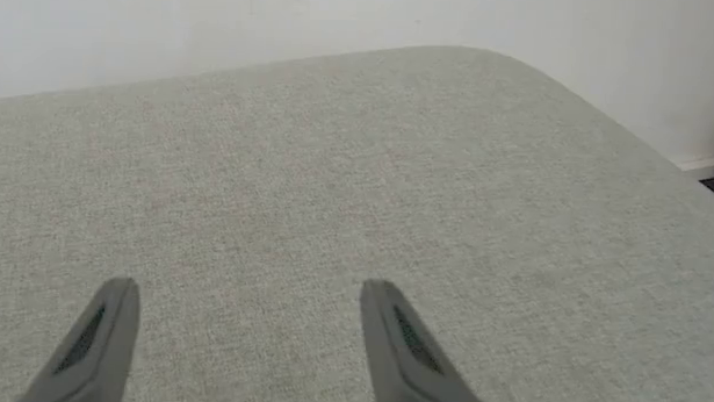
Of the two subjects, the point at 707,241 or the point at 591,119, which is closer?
the point at 707,241

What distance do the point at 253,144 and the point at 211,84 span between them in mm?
90

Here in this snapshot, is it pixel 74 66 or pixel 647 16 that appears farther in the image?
pixel 647 16

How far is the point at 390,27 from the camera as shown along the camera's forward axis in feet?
1.83

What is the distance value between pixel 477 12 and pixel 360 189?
1.248 feet

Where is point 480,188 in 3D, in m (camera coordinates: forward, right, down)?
(0.276, 0.054, -0.005)

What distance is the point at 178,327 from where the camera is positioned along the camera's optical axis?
186 mm

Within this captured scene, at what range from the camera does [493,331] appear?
8.09 inches

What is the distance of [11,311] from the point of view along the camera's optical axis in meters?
0.18

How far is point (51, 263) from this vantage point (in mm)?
203

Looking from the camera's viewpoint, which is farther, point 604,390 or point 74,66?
point 74,66

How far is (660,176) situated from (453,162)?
4.16 inches

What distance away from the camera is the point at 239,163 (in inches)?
10.66

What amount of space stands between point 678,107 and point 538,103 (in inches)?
19.05

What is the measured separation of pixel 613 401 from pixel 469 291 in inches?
2.20

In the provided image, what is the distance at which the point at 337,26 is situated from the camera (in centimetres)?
53.8

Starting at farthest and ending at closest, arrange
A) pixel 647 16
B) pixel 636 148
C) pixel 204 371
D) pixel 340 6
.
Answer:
pixel 647 16 > pixel 340 6 > pixel 636 148 > pixel 204 371

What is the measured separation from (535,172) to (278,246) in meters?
0.14

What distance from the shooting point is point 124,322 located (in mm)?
92

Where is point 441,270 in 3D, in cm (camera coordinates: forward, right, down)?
(22.6, 3.1, 2.7)

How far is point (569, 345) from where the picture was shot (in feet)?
0.68

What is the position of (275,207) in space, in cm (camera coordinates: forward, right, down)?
(24.5, -3.5, 0.3)

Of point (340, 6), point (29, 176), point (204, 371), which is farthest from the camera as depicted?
point (340, 6)
